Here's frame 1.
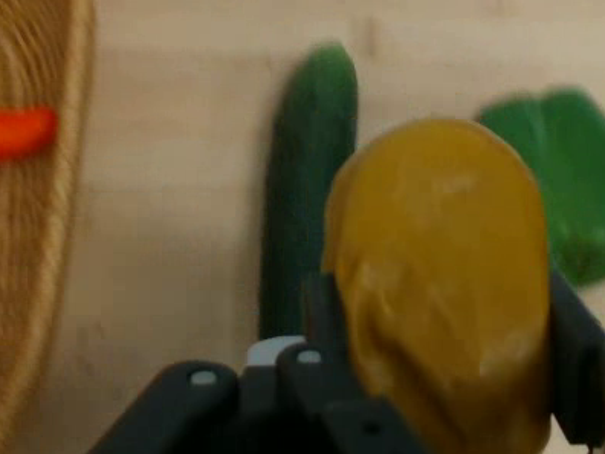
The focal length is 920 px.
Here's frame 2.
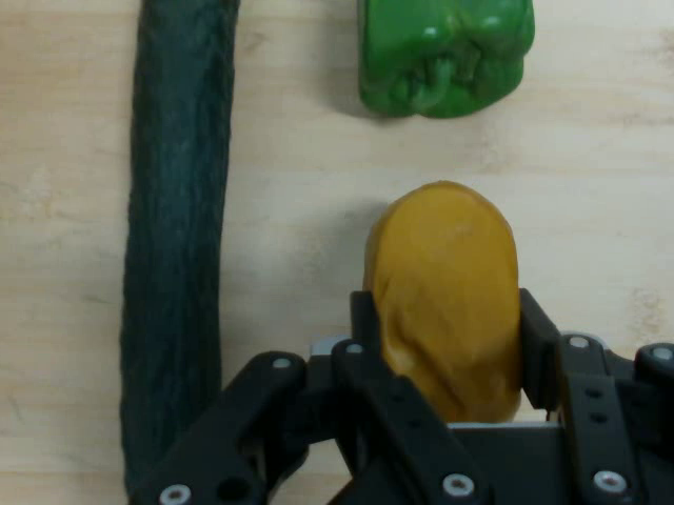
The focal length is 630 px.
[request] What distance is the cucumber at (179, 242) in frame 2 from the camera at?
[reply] Roughly 234 millimeters.
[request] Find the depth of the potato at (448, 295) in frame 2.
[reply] Looks like 172 millimeters.
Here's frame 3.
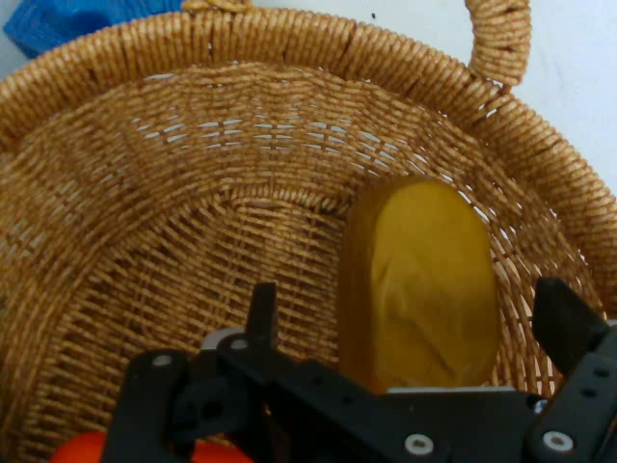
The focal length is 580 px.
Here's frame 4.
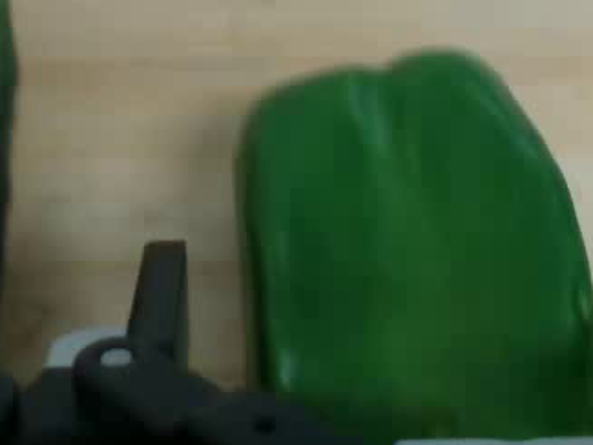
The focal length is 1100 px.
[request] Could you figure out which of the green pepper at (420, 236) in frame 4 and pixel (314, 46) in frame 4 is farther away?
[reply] Farther: pixel (314, 46) in frame 4
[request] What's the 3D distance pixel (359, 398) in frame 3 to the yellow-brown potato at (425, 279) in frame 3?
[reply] It's about 91 millimeters.
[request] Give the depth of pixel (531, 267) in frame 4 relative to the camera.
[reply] 192 millimeters from the camera.
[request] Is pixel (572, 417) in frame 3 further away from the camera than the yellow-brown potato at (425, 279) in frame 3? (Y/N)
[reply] N
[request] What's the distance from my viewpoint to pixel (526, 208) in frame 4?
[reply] It's roughly 194 millimeters from the lens.
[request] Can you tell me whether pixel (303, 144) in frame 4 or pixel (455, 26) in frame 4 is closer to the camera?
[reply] Closer: pixel (303, 144) in frame 4
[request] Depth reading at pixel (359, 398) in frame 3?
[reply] Looks like 107 millimeters.
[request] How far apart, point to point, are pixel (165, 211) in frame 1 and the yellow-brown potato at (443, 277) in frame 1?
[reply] Around 261 millimeters, point to point.
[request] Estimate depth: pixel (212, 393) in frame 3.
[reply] About 131 millimeters.
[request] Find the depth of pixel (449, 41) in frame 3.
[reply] It's about 292 millimeters away.
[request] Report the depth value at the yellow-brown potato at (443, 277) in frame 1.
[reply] I'd say 168 millimeters.
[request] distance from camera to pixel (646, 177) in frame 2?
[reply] Approximately 271 millimeters.
